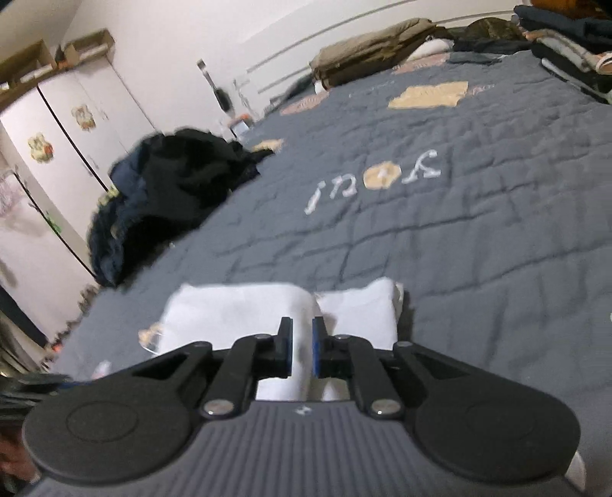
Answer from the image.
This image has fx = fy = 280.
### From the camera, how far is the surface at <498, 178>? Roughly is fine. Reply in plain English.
It's about 10 inches away.

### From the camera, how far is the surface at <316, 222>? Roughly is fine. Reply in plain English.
It's about 15 inches away.

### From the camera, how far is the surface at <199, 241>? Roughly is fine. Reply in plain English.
It's about 21 inches away.

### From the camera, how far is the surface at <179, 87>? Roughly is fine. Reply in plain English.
It's about 70 inches away.

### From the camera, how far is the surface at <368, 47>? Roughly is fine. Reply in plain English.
It's about 38 inches away.

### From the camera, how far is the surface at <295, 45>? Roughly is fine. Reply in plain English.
It's about 51 inches away.

